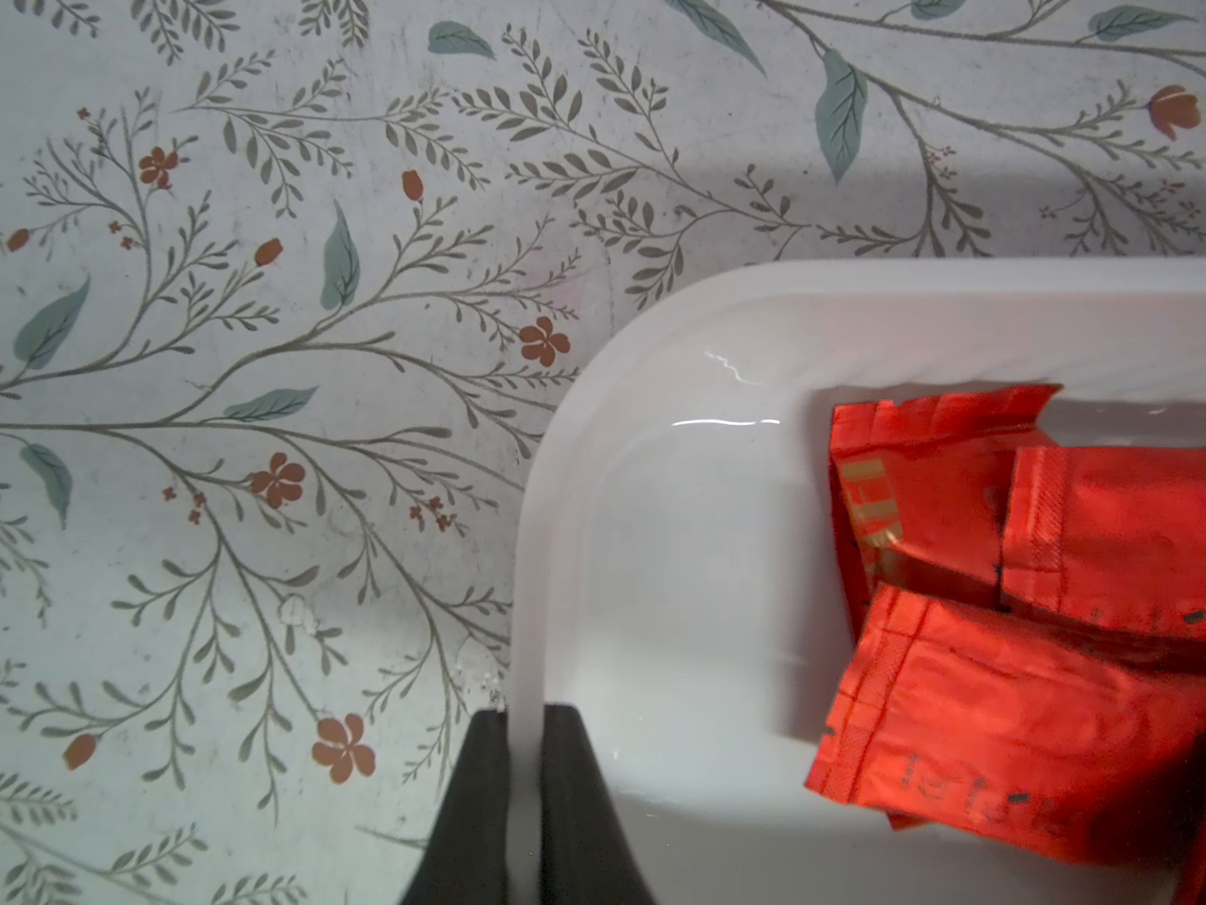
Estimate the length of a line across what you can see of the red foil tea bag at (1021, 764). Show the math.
True size: about 4.8 cm
Edges: (1003, 841), (1054, 636)
Size in pixels = sqrt((1054 - 1003)^2 + (841 - 636)^2) = 211 px
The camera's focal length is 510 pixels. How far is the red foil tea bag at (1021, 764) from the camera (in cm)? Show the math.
Distance = focal length * true size / size in pixels = 510 * 4.8 / 211 = 11.6 cm
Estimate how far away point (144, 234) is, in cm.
16.5
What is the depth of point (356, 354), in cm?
15.8
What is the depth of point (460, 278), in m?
0.158
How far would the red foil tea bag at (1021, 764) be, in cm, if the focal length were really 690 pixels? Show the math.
Distance = focal length * true size / size in pixels = 690 * 4.8 / 211 = 15.7 cm
